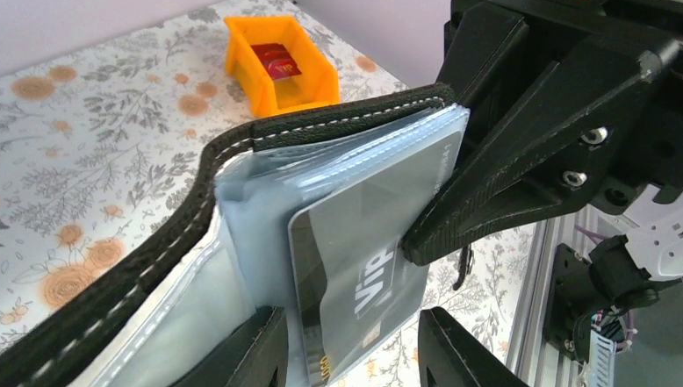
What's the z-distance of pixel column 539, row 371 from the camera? approx. 49.7 centimetres
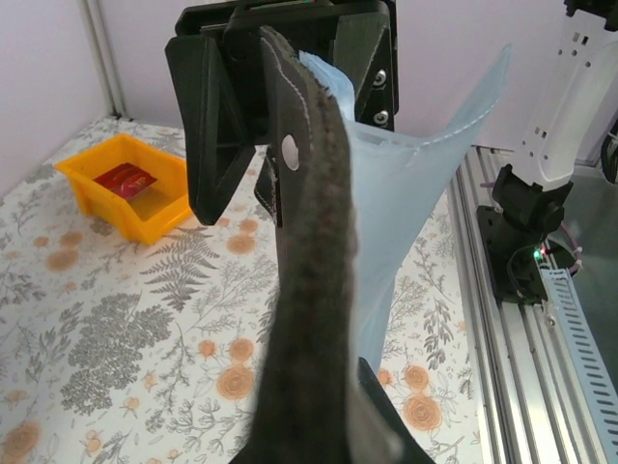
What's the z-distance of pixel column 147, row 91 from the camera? approx. 89.0 centimetres
